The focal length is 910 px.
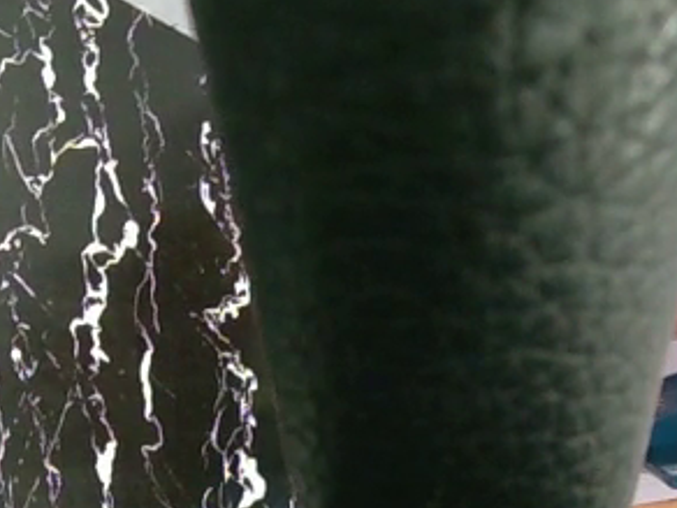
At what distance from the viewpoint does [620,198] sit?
4.3cm

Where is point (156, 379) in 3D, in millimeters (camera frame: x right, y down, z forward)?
(-121, 86, 634)

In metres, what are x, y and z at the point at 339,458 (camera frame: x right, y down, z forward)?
(0.000, 0.012, 0.053)

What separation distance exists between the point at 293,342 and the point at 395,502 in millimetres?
12

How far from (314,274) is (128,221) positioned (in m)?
0.63

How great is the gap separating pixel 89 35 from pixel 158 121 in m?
0.07

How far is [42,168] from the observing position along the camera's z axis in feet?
2.03

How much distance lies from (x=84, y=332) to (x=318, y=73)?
585mm

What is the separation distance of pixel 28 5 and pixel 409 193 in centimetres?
66.3

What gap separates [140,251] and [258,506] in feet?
0.66

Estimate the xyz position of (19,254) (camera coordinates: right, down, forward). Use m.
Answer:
(-0.188, 0.002, 0.583)

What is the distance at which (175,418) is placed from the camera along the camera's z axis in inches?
24.98

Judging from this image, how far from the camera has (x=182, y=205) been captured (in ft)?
2.31

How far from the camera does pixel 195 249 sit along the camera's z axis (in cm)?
70.4

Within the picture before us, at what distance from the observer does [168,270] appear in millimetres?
674

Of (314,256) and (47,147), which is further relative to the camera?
(47,147)

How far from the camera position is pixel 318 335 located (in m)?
0.05

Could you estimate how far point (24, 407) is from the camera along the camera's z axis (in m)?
0.55

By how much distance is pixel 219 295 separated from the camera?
706mm

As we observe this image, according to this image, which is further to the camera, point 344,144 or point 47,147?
point 47,147
